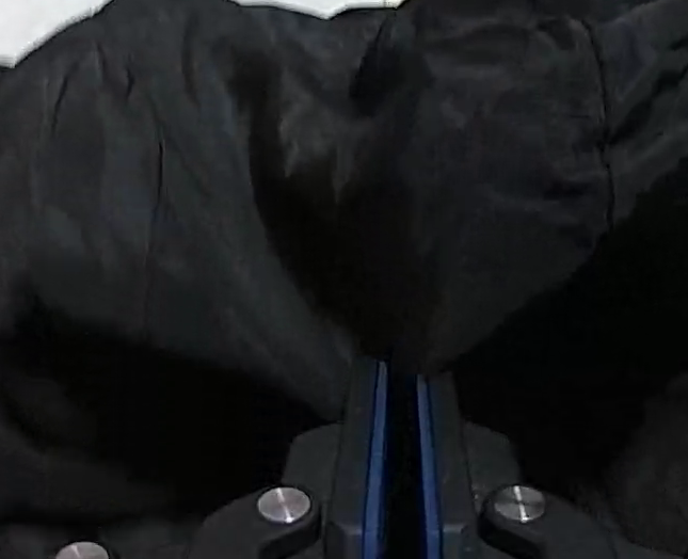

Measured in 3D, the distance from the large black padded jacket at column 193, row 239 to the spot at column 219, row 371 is 3.2cm.
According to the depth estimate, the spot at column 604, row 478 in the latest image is 20.6cm from the camera.
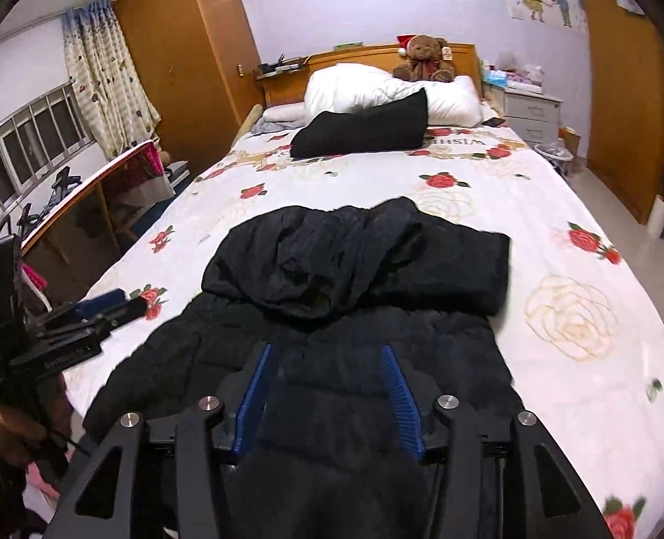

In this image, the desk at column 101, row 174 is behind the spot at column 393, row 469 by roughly 57.1cm.
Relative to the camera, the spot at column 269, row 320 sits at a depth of 37.2cm.
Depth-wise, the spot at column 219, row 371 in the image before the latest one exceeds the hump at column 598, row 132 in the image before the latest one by 3.1cm.
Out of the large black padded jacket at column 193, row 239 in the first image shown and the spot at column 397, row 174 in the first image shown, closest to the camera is the spot at column 397, row 174 in the first image shown.
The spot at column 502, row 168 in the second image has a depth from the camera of 69.1cm.
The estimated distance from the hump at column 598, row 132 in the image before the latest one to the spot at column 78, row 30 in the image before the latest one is 15.6cm.
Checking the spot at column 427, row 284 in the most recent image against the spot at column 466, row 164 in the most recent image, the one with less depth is the spot at column 427, row 284 in the most recent image.
